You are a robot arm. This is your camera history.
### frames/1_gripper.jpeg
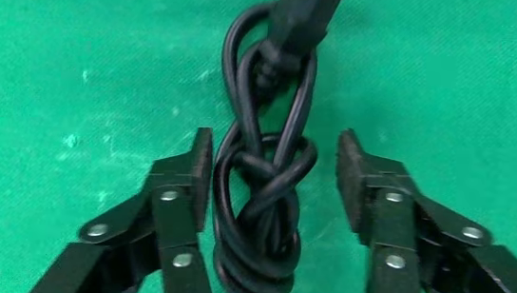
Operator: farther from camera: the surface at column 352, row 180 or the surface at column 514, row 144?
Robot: The surface at column 514, row 144 is the farther one.
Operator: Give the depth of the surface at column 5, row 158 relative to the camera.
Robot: Roughly 19.2 centimetres.
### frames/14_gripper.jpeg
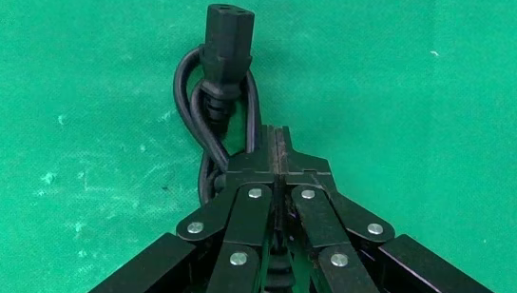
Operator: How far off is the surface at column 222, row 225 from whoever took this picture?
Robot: I'd say 11.2 centimetres.
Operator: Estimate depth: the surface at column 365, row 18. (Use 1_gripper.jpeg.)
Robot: About 18.4 centimetres from the camera.
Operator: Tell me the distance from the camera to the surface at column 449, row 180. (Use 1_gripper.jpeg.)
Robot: 19.4 centimetres from the camera.
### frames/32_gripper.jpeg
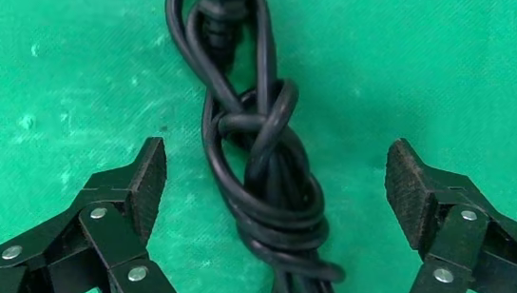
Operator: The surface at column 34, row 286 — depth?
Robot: Estimated at 9.7 centimetres.
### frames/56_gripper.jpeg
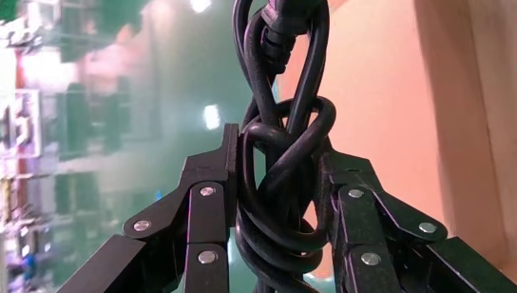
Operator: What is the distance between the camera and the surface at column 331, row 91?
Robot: The surface at column 331, row 91 sits about 41.6 centimetres away.
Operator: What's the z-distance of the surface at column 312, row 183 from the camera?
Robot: About 15.5 centimetres from the camera.
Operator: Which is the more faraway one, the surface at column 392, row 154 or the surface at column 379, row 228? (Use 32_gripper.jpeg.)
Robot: My answer is the surface at column 379, row 228.
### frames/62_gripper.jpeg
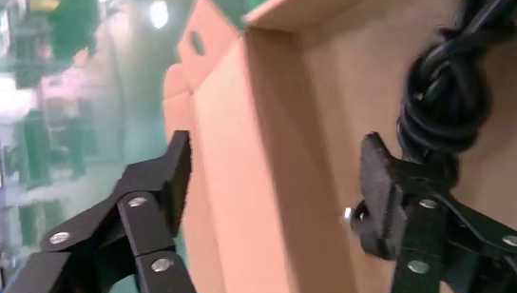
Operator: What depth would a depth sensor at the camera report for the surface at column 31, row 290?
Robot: Somewhere near 8.8 centimetres.
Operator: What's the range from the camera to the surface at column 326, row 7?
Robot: 27.1 centimetres from the camera.
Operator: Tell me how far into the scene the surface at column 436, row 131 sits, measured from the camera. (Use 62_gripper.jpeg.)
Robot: Depth: 20.0 centimetres.
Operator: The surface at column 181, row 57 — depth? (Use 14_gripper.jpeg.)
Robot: 20.9 centimetres or so.
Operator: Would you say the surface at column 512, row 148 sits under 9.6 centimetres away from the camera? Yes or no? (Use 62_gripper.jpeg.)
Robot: no
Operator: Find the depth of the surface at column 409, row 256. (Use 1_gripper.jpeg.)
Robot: Depth: 10.0 centimetres.
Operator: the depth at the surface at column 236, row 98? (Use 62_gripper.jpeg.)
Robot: 32.2 centimetres.
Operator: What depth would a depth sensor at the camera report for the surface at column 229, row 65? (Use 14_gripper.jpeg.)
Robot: 17.5 centimetres.
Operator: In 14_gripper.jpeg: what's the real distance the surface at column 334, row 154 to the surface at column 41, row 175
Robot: roughly 15.2 centimetres
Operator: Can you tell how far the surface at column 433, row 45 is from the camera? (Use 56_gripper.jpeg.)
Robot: 30.2 centimetres.
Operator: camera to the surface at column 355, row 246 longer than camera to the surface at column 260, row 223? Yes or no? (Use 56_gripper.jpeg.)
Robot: no
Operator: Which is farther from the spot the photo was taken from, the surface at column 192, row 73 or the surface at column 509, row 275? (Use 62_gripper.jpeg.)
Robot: The surface at column 192, row 73 is farther.
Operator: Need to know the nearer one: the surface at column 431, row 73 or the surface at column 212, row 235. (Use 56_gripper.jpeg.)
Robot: The surface at column 212, row 235 is the nearer one.
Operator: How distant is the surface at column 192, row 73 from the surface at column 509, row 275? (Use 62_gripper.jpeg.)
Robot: I get 34.8 centimetres.
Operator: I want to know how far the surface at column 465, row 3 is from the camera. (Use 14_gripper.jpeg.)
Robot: It's 21.3 centimetres away.
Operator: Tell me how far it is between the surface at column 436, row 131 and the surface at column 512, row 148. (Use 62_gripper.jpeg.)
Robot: That's roughly 4.1 centimetres.
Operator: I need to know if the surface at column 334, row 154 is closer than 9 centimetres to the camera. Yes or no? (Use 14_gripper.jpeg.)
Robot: no
